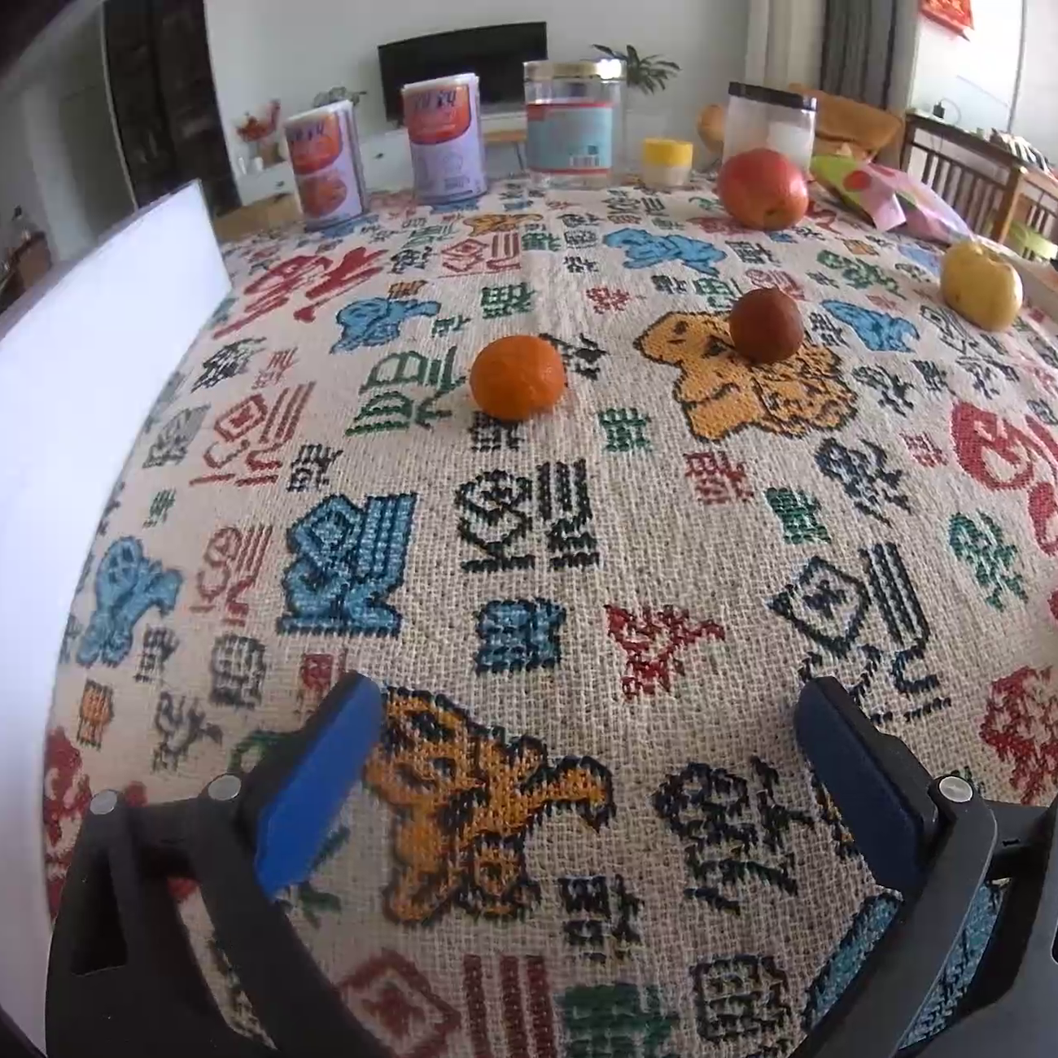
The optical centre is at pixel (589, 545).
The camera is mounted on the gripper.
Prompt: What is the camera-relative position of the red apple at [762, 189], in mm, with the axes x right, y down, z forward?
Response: 122, -241, 270

